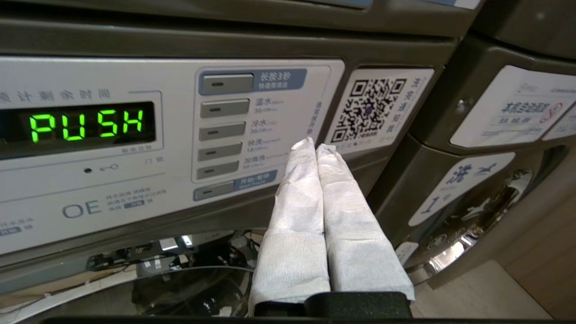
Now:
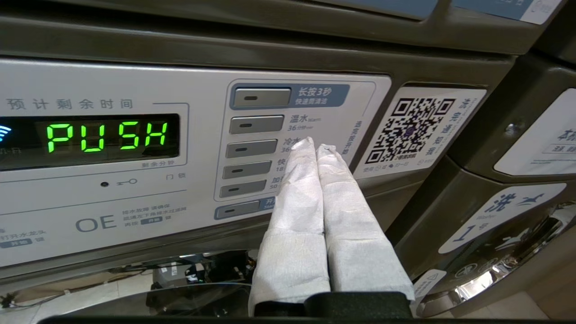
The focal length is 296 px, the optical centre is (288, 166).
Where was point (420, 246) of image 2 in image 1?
[392, 221]
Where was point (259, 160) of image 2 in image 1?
[230, 142]
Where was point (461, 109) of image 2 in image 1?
[413, 88]
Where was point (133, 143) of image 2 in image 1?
[112, 130]
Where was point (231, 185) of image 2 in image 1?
[207, 167]
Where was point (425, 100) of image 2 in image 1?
[378, 80]
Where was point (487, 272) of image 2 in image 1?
[457, 243]
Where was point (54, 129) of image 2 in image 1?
[37, 120]
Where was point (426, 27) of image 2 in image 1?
[370, 14]
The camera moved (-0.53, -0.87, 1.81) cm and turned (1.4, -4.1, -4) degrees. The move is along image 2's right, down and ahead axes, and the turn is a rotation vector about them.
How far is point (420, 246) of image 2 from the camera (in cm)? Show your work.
Match in image 1: (392, 221)
Lens distortion: small
With the camera's turn undone = (392, 221) rotated by (-1.4, 4.1, 4) degrees = (413, 238)
Disparity in y = 238 - 246 = -8 px, too small to triangulate
Estimated depth: about 43.9 cm
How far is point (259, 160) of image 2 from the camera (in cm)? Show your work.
Match in image 1: (230, 142)
Lens distortion: small
With the camera's turn undone = (230, 142) rotated by (-1.4, 4.1, 4) degrees = (253, 146)
Disparity in y = 146 - 160 = -14 px
Pixels from centre = 146 - 166 = -20 px
Depth = (focal length * move down - pixels from centre * move ahead) / disparity = (296 * (-0.87) - (-20) * 1.81) / (-14) = (-257.52 - (-36.2)) / (-14) = -221.32 / (-14) = 15.8 cm
